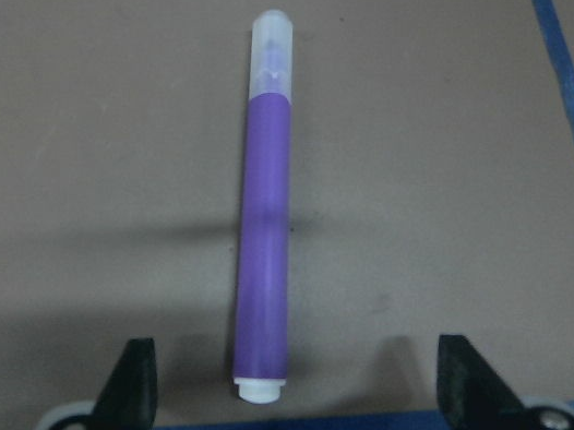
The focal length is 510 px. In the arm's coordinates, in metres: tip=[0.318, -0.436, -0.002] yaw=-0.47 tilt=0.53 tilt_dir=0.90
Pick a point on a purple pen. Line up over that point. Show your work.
Purple pen: at (265, 267)
Spot straight below the gripper: (293, 351)
Gap right in the picture ~ -0.010 m
Gap up in the picture ~ 0.025 m
Picture right, in the arm's axes = (cos(yaw), sin(yaw)) = (cos(-0.47), sin(-0.47)) = (0.892, -0.453)
Picture up, in the arm's axes = (-sin(yaw), cos(yaw)) = (0.453, 0.892)
Move = gap right * picture right + gap up * picture up = -0.010 * (0.892, -0.453) + 0.025 * (0.453, 0.892) = (0.002, 0.027) m
New position = tip + move = (0.318, -0.436) + (0.002, 0.027) = (0.320, -0.409) m
Length of the move = sqrt(0.002**2 + 0.027**2) = 0.027 m
Lined up before moving (within 0.02 m)? 0.027 >= 0.02, so no
